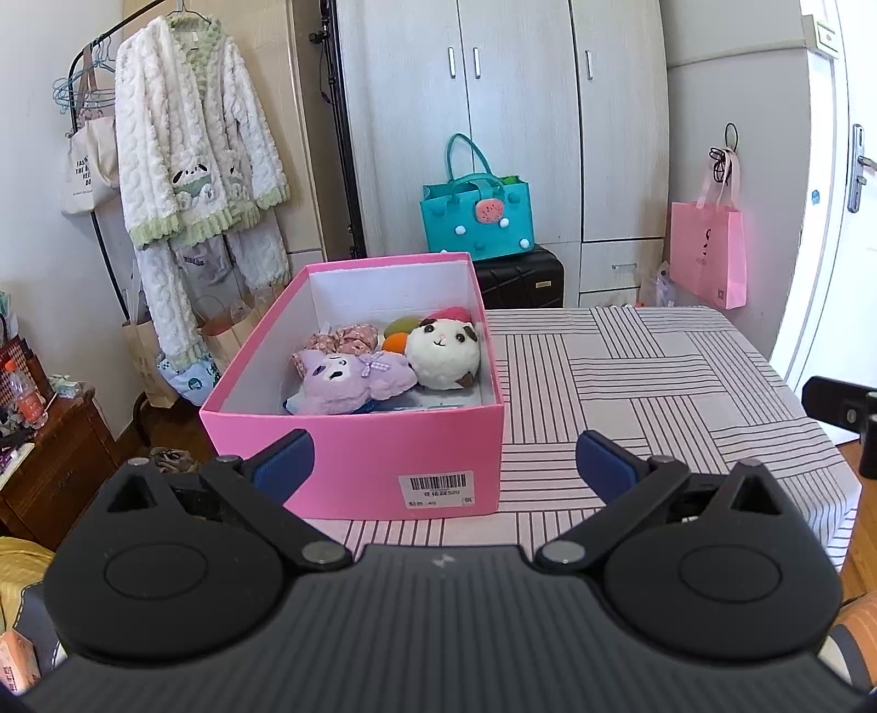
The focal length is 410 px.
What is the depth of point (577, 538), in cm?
6.2
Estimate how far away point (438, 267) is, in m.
0.478
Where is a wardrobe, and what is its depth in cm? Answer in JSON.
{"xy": [510, 110], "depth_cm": 106.1}
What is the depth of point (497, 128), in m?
1.085
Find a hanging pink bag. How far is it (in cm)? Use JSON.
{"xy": [710, 247], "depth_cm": 92.2}
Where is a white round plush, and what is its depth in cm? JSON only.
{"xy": [444, 354], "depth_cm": 37.3}
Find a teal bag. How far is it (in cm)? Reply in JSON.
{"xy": [477, 220], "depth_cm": 102.9}
